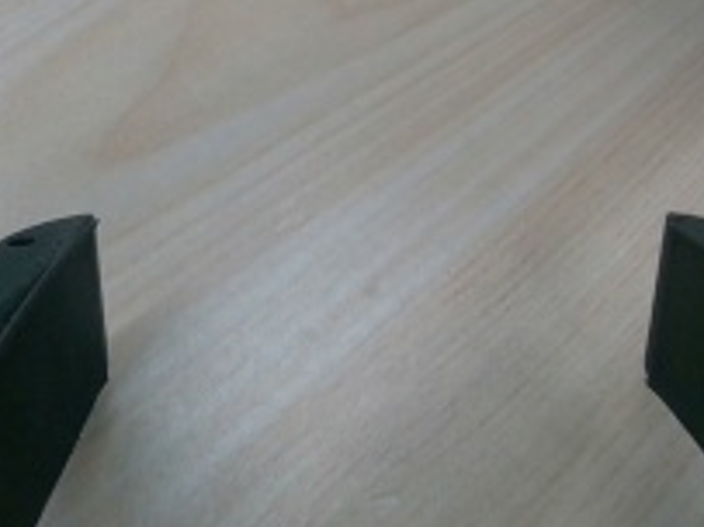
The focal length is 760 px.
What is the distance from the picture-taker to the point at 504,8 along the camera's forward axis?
0.513 feet

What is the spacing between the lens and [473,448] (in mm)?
112

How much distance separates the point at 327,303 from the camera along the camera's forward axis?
0.120 metres

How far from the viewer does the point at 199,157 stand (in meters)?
0.130

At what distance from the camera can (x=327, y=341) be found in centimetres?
11.7

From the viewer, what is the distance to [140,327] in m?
0.114

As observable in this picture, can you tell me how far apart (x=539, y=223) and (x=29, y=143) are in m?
0.089

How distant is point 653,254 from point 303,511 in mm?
74

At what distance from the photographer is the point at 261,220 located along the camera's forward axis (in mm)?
125

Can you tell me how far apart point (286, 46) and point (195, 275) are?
5.2 centimetres

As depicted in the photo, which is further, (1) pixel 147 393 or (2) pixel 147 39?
(2) pixel 147 39

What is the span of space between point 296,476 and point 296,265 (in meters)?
0.033

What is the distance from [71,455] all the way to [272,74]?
0.248 feet

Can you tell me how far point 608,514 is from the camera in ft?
0.362

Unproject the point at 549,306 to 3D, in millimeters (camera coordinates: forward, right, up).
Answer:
(125, 32, -7)

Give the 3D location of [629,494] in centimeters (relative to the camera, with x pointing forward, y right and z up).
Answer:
(11.2, 4.0, -3.3)

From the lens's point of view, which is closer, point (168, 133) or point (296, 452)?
point (296, 452)

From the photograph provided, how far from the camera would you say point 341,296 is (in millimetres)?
121

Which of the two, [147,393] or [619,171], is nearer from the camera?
[147,393]

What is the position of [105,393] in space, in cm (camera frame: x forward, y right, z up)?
(10.9, -3.6, -1.9)

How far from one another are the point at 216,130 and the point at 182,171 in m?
0.011
